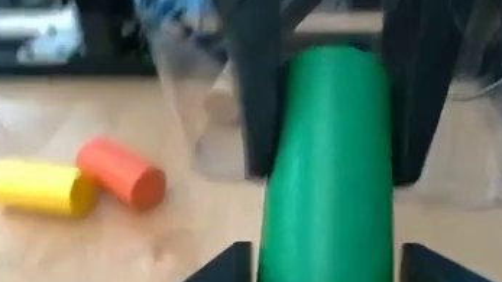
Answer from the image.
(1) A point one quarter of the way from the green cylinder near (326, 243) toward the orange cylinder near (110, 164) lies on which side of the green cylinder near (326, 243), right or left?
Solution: left
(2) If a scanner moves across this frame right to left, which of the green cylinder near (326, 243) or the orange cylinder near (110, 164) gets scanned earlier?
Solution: the green cylinder
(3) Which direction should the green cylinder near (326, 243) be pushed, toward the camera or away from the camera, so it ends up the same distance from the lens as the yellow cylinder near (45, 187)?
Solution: away from the camera
